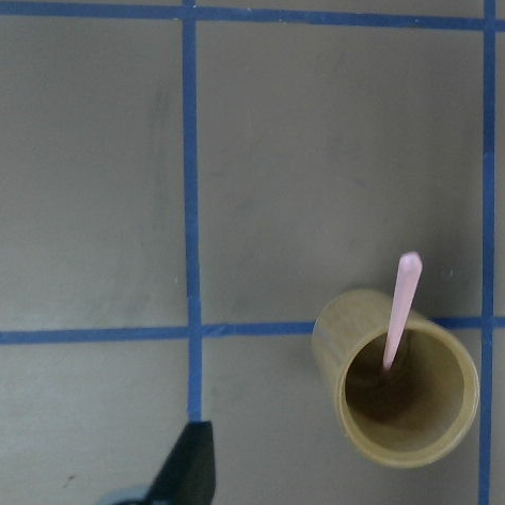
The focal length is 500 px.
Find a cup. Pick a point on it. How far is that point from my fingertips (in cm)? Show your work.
Where the fingertips would meet: pixel (361, 427), depth ≈ 16.0 cm
Cup: pixel (406, 416), depth ≈ 32.6 cm
Forward = object depth − fingertip depth = 32.6 − 16.0 = 16.6 cm
Right of the fingertips ≈ 4.2 cm
Down from the fingertips ≈ 5.3 cm
Distance = √(forward² + right² + down²) = √(16.6² + 4.2² + 5.3²) = 17.9 cm
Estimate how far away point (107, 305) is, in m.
0.38
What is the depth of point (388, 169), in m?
0.40
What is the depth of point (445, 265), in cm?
40.5
